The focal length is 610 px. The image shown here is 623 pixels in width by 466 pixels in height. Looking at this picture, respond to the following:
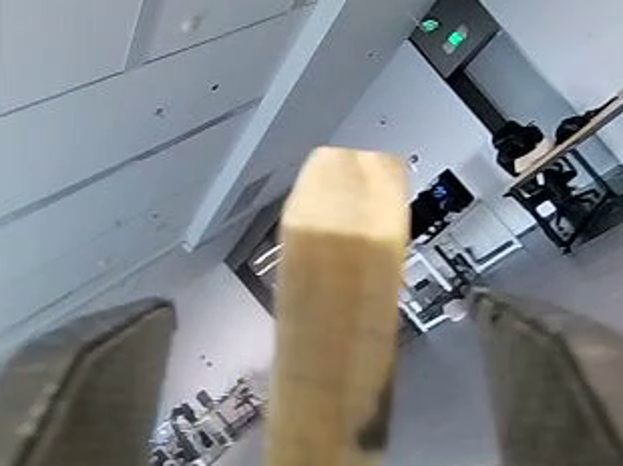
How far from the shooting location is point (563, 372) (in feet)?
0.22

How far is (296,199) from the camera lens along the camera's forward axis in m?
0.09

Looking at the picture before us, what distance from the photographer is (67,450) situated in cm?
6.5

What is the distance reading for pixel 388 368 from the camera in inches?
3.24

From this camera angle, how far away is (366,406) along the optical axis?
83 millimetres

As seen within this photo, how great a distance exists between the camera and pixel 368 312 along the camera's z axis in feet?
0.27
